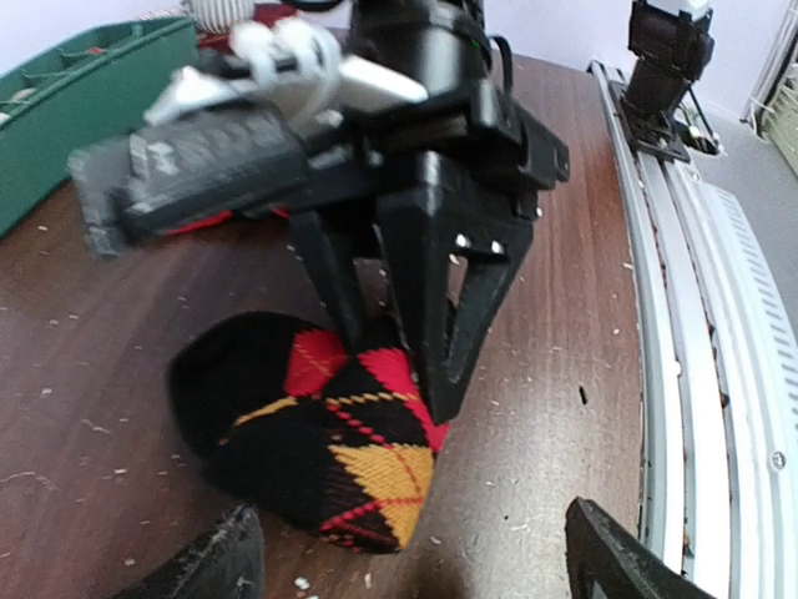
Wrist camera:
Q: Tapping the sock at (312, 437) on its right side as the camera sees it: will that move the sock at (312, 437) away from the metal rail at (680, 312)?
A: yes
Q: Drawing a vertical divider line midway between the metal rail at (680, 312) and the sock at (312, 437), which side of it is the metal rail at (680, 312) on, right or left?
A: right
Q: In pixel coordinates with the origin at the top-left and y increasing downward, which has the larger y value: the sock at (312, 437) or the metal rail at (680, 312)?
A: the sock
